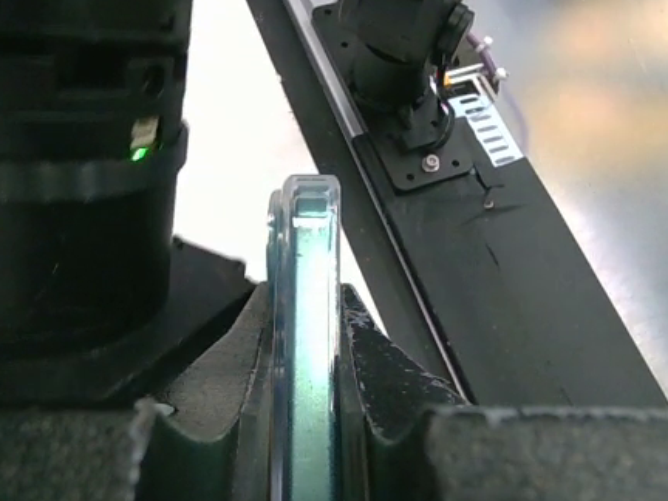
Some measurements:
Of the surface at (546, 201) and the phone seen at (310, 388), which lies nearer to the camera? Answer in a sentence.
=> Comparing the surface at (546, 201) with the phone seen at (310, 388), the nearer to the camera is the phone seen at (310, 388).
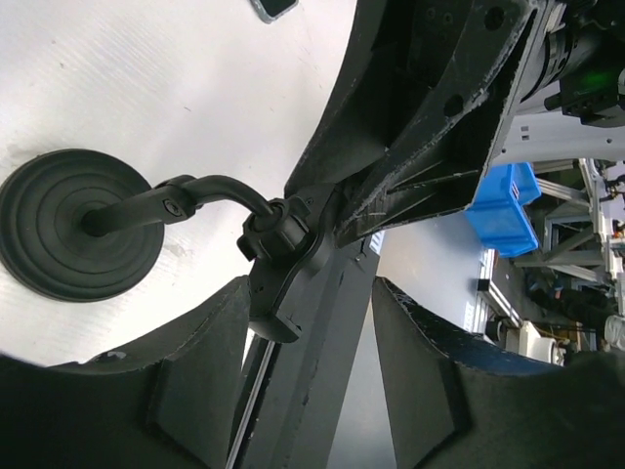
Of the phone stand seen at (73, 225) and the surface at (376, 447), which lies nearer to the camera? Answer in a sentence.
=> Comparing the phone stand seen at (73, 225) with the surface at (376, 447), the nearer to the camera is the phone stand seen at (73, 225).
